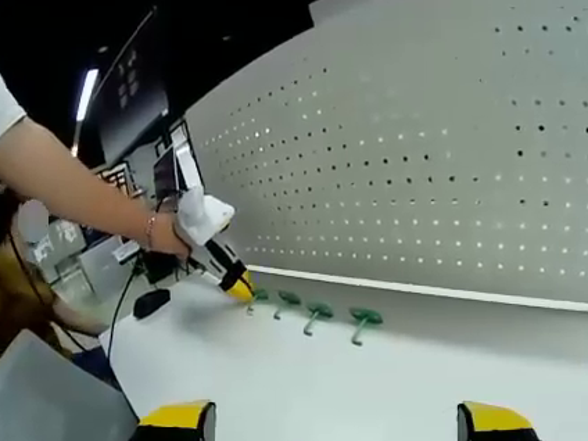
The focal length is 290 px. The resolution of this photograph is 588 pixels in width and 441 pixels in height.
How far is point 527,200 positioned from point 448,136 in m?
0.106

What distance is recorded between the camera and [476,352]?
224 mm

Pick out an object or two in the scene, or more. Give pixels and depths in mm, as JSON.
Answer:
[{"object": "white desk", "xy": [427, 413], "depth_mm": 183}, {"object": "perforated mounting plate", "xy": [454, 164], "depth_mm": 275}]

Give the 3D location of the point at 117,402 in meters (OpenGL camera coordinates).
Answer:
(-0.260, -0.235, -0.296)

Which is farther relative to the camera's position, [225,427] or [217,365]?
[217,365]

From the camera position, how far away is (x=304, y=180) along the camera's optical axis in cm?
42.8

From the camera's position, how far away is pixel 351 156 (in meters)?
0.359

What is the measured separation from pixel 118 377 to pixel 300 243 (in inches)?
14.92

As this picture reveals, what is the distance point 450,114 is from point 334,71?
14.8 centimetres

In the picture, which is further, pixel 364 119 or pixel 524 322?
pixel 364 119

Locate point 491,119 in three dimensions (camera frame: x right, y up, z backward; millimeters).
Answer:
(187, 109, -230)

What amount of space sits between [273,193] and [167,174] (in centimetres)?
64.6

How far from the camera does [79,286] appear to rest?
157.37 inches

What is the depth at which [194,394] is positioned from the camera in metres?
0.288

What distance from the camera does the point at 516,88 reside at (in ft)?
0.654

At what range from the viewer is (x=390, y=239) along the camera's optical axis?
0.364 m

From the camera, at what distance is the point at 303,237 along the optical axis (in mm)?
475
